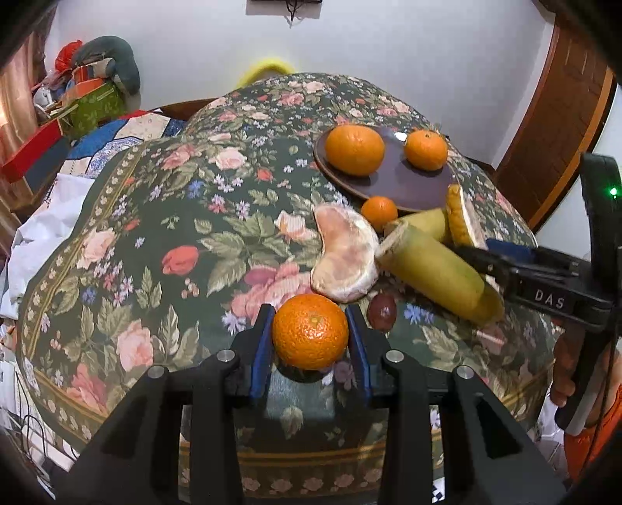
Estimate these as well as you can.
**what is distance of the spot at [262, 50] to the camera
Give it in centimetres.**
roughly 98.8 centimeters

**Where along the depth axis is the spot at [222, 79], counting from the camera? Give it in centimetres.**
roughly 109.0 centimeters

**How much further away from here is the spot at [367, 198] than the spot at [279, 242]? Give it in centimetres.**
roughly 3.8 centimeters

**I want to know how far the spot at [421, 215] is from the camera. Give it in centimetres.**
roughly 18.5 centimeters

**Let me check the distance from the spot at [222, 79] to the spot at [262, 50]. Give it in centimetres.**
roughly 29.7 centimeters

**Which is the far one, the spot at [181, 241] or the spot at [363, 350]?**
the spot at [181, 241]

